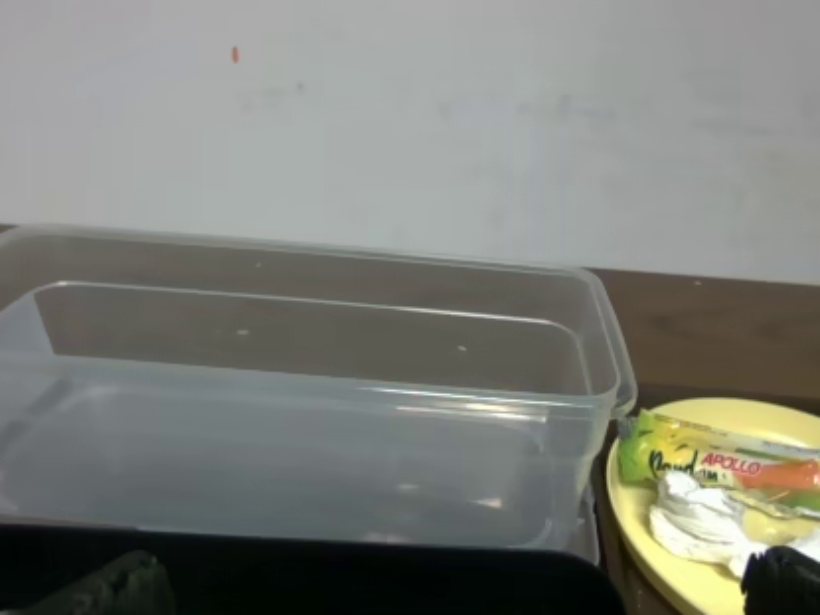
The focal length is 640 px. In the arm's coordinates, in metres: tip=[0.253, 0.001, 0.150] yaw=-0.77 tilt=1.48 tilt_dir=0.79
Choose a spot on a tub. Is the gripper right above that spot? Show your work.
Tub: pixel (234, 398)
Spot straight below the gripper: below the image
Gap right in the image ≈ -0.081 m
Gap up in the image ≈ 0.146 m
Image right, in the arm's axes = (cos(yaw), sin(yaw)) = (cos(-0.77), sin(-0.77)) = (0.718, -0.696)
Image up, in the arm's axes = (-sin(yaw), cos(yaw)) = (0.696, 0.718)
Move = gap right * image right + gap up * image up = -0.081 * (0.718, -0.696) + 0.146 * (0.696, 0.718) = (0.043, 0.161) m
Target = tip + move = (0.253, 0.001) + (0.043, 0.161) = (0.296, 0.162) m
Length of the move = sqrt(0.043^2 + 0.161^2) = 0.167 m
Lined up (within 0.02 m)? 0.167 >= 0.02, so no
